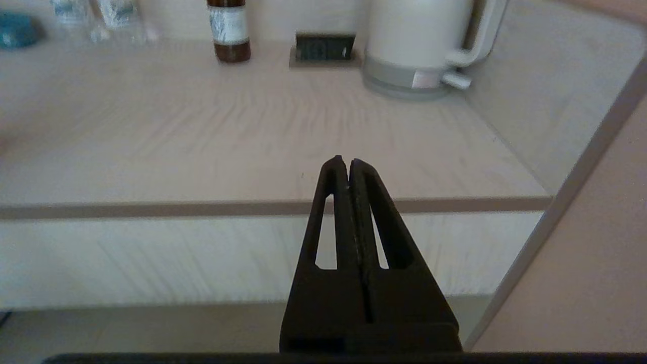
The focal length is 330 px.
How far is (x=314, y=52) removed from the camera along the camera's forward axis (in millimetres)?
703
